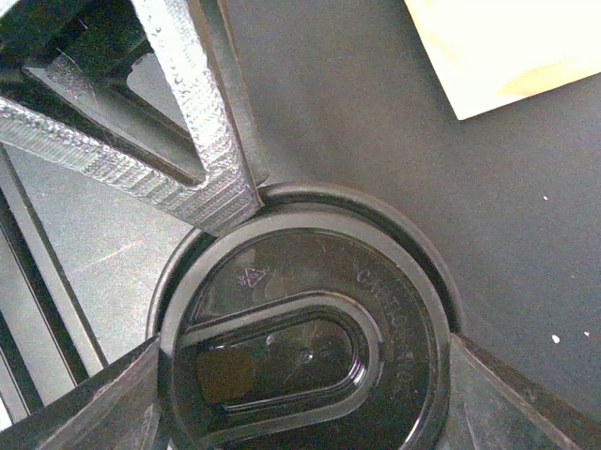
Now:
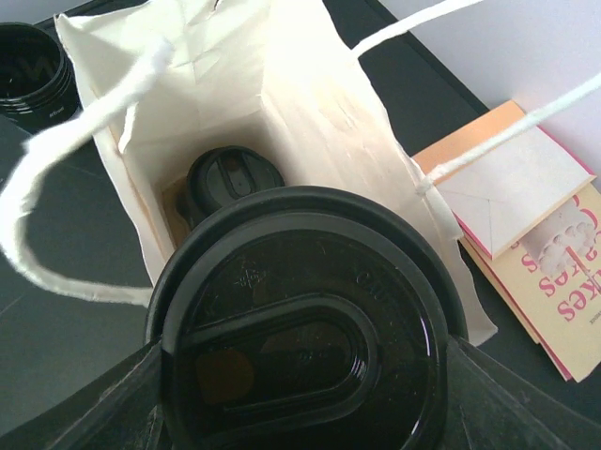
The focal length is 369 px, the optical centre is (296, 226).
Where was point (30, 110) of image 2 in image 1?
out of view
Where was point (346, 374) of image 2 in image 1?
moved
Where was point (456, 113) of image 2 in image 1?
out of view
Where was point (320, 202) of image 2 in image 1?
moved
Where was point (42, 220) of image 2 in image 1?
out of view
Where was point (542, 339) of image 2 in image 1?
out of view
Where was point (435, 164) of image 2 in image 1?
out of view
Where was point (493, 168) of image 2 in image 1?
out of view
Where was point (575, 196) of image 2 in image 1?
out of view
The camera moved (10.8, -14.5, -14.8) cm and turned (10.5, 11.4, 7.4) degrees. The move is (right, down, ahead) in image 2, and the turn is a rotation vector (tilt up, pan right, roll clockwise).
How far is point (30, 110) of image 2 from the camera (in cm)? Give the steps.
Same point in image 1: out of view, so can't triangulate
Estimated depth ≈ 34.9 cm
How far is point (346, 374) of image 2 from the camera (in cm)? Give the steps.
Same point in image 1: it moved, so can't triangulate
Estimated depth ≈ 9.0 cm
